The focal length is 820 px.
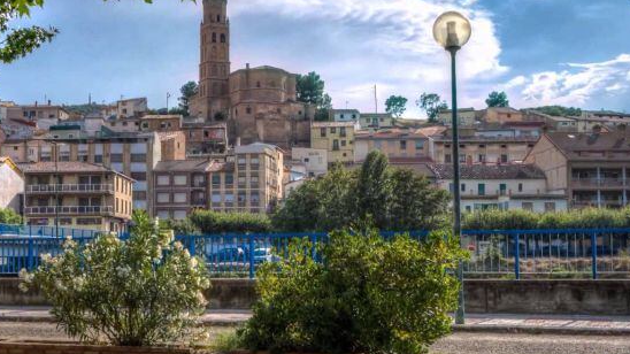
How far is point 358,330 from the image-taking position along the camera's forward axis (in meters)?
8.04

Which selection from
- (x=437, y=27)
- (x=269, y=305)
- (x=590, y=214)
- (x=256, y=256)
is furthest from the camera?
(x=590, y=214)

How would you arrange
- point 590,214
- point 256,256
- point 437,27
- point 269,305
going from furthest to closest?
1. point 590,214
2. point 256,256
3. point 437,27
4. point 269,305

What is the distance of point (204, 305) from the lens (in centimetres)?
942

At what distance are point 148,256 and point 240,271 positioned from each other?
9264mm

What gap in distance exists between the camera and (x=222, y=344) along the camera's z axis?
8.86 meters

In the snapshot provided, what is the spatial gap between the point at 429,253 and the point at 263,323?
1.83 metres

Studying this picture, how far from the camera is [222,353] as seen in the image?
856cm

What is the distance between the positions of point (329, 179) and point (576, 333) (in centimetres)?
5879

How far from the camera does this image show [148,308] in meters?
9.08

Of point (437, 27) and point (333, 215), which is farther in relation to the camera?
point (333, 215)

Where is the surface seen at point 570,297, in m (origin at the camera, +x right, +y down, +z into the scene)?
(4.78, 2.25, 15.33)

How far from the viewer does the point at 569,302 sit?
50.2 feet

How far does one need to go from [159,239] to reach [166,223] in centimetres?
71

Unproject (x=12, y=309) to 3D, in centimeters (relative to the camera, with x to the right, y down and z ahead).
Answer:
(-648, 284, 1753)

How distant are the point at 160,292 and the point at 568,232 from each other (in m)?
10.5

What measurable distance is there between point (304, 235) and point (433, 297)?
8.22m

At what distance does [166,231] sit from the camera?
9.36 metres

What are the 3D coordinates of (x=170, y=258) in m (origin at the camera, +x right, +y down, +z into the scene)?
(-1.62, 0.91, 9.22)

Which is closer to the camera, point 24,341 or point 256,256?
point 24,341

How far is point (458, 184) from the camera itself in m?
14.5

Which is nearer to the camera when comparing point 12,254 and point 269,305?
point 269,305

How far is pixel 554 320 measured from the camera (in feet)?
45.5
